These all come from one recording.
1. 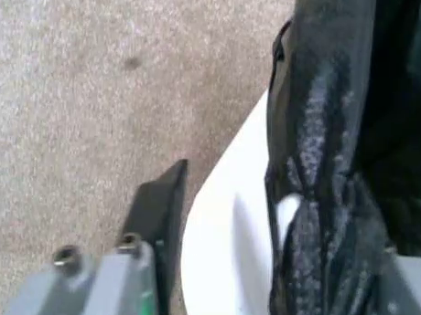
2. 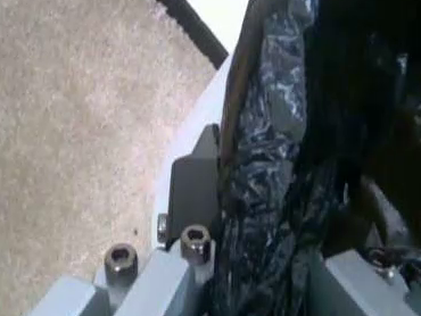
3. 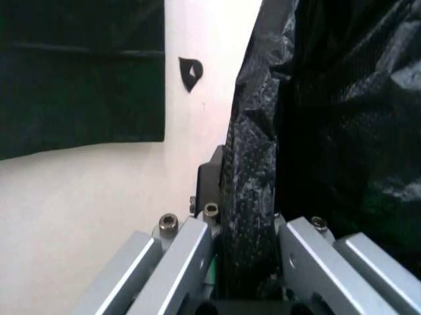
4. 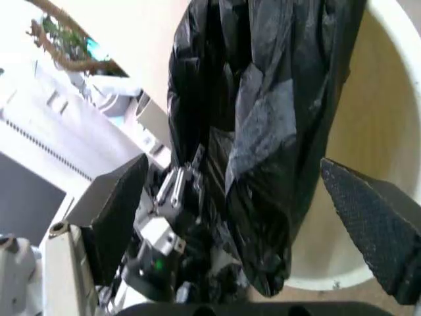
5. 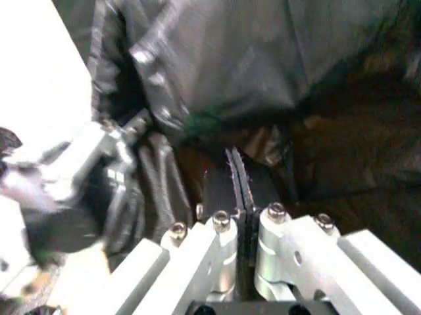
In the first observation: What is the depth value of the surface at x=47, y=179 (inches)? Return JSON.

{"value_in": 12.0}

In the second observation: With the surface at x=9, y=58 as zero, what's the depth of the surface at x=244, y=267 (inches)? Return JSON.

{"value_in": -15.5}

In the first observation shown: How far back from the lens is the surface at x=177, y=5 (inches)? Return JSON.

{"value_in": 15.8}

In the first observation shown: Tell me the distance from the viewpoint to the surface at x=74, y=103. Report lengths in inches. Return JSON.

{"value_in": 13.0}

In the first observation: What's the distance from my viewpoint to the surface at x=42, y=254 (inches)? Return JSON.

{"value_in": 11.4}

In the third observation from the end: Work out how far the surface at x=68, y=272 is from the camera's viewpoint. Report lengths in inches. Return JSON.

{"value_in": 17.9}

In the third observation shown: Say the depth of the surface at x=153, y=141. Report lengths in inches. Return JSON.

{"value_in": 15.5}

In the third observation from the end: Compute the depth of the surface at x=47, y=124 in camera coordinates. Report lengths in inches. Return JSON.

{"value_in": 12.4}

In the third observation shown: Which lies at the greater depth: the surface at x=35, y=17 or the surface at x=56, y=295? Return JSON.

{"value": "surface at x=56, y=295"}

